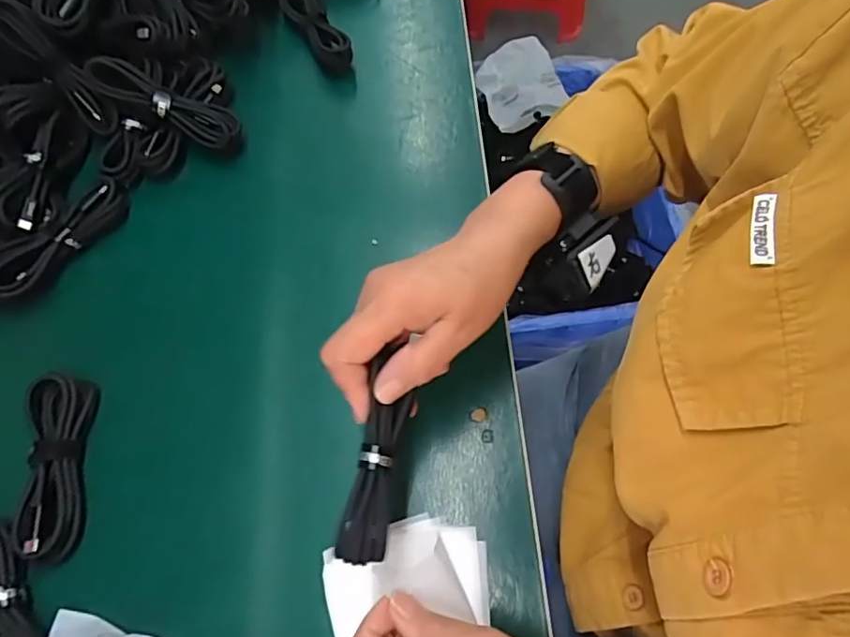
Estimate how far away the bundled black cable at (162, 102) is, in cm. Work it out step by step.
Edge pixels: (82, 69), (243, 143)
Actual size ~ 13.9 cm
Size in pixels = sqrt((243 - 82)**2 + (143 - 69)**2) = 177 px
Focal length ~ 560 px
Depth = focal length * actual size / size in pixels = 560 * 13.9 / 177 = 44.0 cm
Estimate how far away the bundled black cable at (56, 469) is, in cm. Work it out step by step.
Edge pixels: (67, 375), (44, 566)
Actual size ~ 12.3 cm
Size in pixels = sqrt((67 - 44)**2 + (566 - 375)**2) = 192 px
Depth = focal length * actual size / size in pixels = 560 * 12.3 / 192 = 35.9 cm
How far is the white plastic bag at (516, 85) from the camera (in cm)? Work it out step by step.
Edge pixels: (511, 40), (547, 117)
Actual size ~ 17.2 cm
Size in pixels = sqrt((547 - 511)**2 + (117 - 40)**2) = 85 px
Depth = focal length * actual size / size in pixels = 560 * 17.2 / 85 = 113.3 cm
